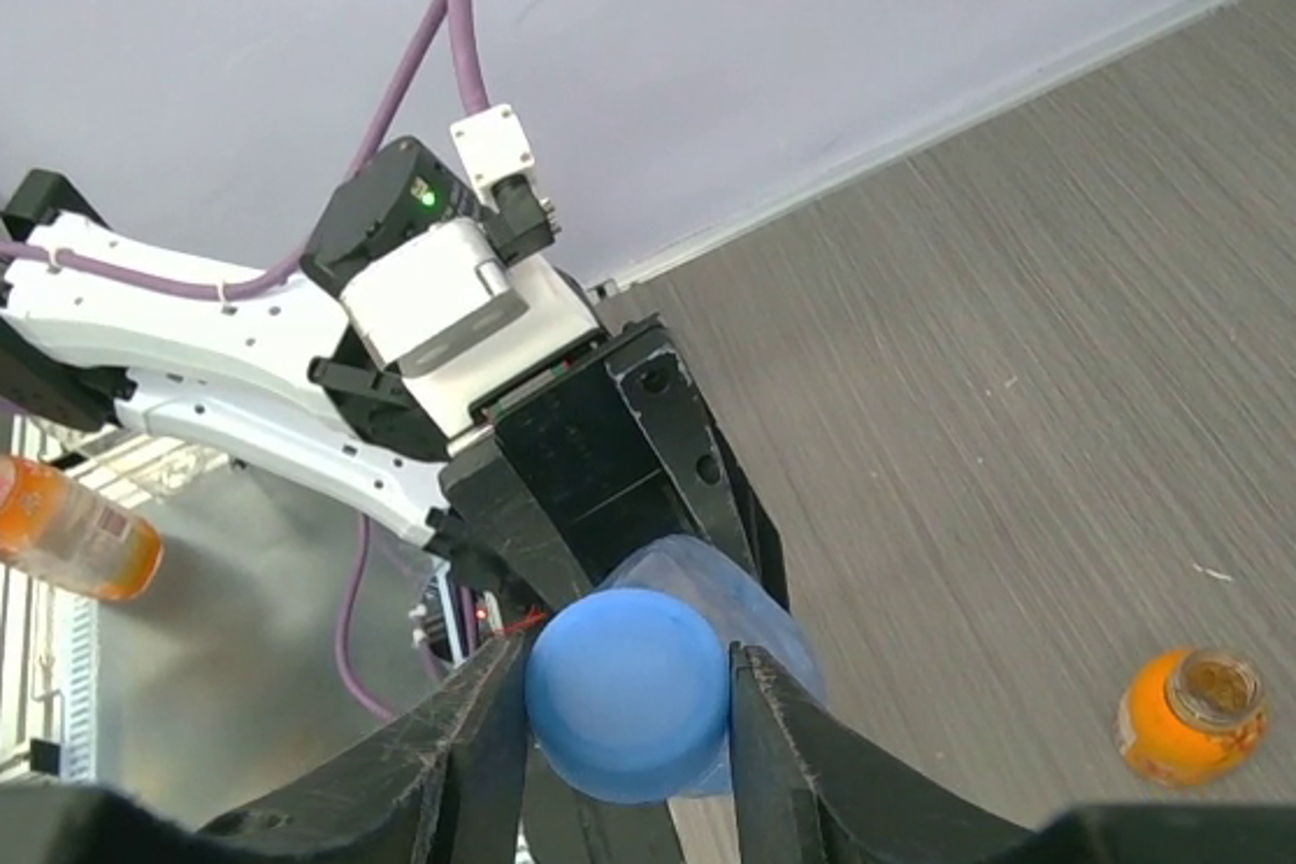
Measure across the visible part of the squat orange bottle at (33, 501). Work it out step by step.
Physical span ≈ 8.8 cm
Edges: (7, 565), (48, 466)
Apparent span = √((48 − 7)² + (565 − 466)²) = 107 px
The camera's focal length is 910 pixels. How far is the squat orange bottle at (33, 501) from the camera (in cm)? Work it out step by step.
Distance = focal length × physical span / apparent span = 910 × 8.8 / 107 = 74.8 cm
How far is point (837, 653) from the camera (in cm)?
61.2
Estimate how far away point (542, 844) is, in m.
0.616
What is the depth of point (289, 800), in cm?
7.9
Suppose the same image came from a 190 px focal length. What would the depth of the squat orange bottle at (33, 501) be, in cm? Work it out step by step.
Distance = focal length × physical span / apparent span = 190 × 8.8 / 107 = 15.6 cm
